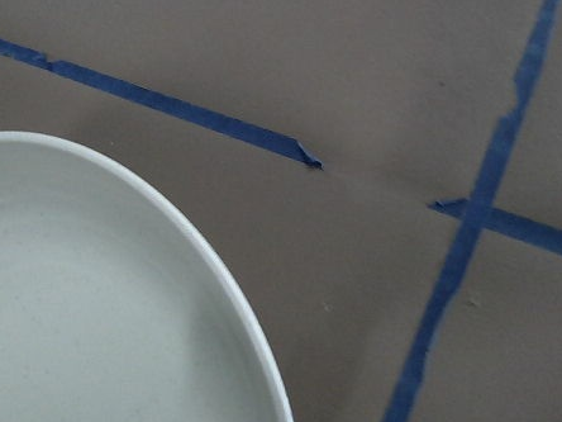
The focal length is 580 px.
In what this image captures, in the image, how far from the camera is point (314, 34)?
29.8cm

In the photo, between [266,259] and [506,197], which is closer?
[506,197]

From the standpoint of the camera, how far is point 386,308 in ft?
0.87

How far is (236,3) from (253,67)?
0.04m

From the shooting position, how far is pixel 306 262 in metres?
0.28

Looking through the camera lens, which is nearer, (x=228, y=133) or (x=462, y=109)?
(x=462, y=109)

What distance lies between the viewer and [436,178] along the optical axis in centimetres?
26.9

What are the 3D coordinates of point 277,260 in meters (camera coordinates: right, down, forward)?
(-0.002, 0.024, 0.283)

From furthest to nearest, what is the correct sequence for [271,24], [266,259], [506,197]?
[271,24] > [266,259] > [506,197]

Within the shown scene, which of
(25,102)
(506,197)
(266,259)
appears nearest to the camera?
(506,197)

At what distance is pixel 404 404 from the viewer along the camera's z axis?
0.26 m

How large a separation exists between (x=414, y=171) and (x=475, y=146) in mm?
28

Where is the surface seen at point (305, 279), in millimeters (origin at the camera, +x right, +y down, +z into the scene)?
(11, 32, 278)

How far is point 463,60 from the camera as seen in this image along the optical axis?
0.27 metres

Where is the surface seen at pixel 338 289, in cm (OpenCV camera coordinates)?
(2.6, 3.6, 27.3)

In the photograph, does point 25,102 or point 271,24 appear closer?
point 271,24

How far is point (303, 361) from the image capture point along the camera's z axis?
271mm

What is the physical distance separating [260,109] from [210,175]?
43 mm

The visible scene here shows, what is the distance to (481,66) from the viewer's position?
269 mm

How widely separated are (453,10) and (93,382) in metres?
0.23

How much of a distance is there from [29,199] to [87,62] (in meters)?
0.15

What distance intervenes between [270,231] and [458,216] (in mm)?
87

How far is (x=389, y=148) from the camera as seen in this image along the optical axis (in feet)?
0.91
